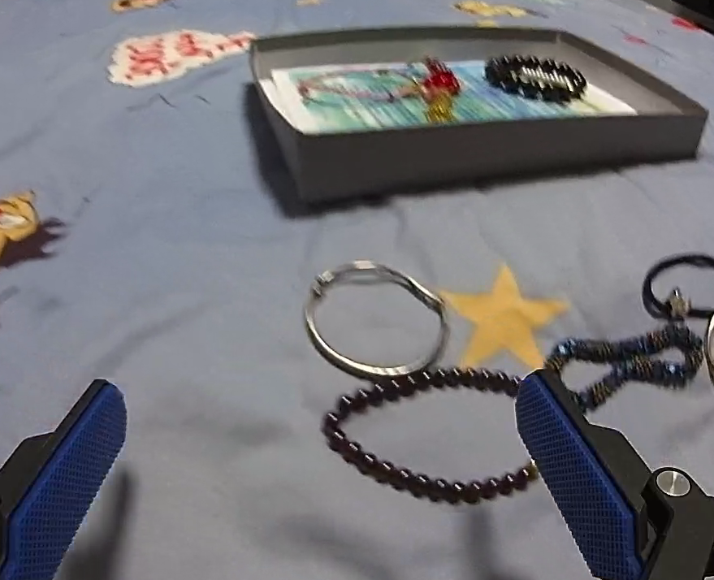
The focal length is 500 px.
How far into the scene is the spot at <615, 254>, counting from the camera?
approx. 20.9 cm
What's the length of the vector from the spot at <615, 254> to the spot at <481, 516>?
approx. 13.7 cm
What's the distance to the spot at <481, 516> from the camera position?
approx. 13.5 cm
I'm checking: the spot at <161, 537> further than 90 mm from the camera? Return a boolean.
true
